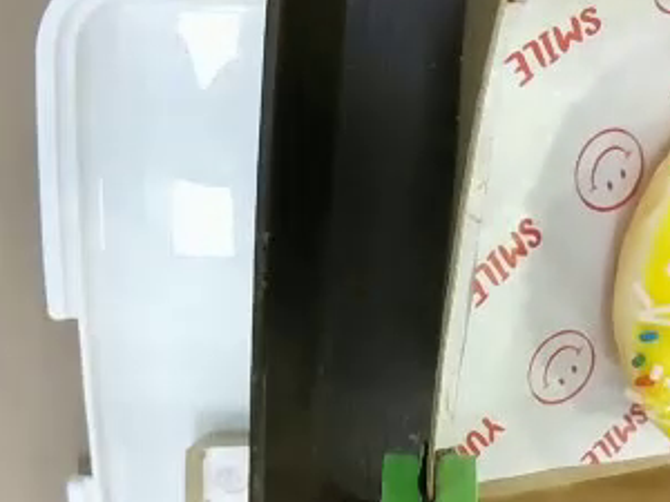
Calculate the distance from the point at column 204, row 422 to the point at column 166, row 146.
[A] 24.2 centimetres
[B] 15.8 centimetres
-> [B]
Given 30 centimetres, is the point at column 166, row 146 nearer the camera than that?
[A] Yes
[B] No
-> [B]
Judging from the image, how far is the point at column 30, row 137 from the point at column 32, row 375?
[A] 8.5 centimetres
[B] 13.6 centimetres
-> [B]
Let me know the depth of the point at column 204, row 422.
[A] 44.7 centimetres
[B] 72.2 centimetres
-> [A]
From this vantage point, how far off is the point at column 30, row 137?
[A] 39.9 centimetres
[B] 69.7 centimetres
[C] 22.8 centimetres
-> [A]
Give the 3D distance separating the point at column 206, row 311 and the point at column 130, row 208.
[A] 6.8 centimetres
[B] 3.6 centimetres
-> [A]
